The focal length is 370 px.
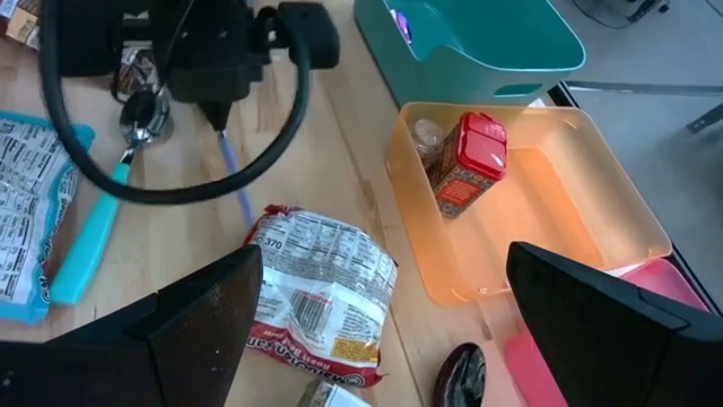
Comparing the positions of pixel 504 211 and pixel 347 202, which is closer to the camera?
pixel 347 202

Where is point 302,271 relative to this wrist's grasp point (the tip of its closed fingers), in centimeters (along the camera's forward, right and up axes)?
(15.7, -5.2, -3.3)

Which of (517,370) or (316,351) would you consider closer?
(316,351)

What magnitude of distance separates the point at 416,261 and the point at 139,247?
0.228 metres

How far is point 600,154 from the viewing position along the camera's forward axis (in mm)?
426

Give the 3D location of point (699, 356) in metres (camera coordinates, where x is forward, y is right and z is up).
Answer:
(0.054, 0.050, -0.023)

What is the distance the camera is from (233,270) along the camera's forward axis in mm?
86

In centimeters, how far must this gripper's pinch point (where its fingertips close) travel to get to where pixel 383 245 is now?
23.2

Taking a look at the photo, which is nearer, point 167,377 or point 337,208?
point 167,377

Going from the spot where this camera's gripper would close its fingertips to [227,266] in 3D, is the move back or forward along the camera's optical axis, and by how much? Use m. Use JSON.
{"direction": "back", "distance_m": 0.020}

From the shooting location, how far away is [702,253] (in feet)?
6.114

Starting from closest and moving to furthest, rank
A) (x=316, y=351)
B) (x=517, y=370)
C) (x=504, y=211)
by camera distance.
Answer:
1. (x=316, y=351)
2. (x=517, y=370)
3. (x=504, y=211)

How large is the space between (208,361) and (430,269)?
10.27 inches

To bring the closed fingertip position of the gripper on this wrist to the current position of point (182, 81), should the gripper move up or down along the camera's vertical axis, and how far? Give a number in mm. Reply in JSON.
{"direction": "up", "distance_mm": 85}

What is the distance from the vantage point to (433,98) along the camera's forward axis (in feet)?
1.221

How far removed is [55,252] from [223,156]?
0.141 m

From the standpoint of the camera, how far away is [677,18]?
3380mm

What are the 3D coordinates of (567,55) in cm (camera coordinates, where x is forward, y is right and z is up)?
(40.8, 23.1, 16.1)

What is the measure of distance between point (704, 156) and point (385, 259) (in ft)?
9.855

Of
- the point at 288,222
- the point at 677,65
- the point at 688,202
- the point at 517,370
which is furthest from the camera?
the point at 677,65

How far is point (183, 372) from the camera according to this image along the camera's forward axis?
2.63 inches

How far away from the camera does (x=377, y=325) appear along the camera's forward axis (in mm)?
265

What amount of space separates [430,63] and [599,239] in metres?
0.279

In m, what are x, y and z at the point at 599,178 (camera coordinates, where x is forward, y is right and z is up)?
(0.428, 0.279, 0.026)

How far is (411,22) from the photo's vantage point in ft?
1.697

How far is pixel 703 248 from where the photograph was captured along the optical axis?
74.27 inches

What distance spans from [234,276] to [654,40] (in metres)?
4.031
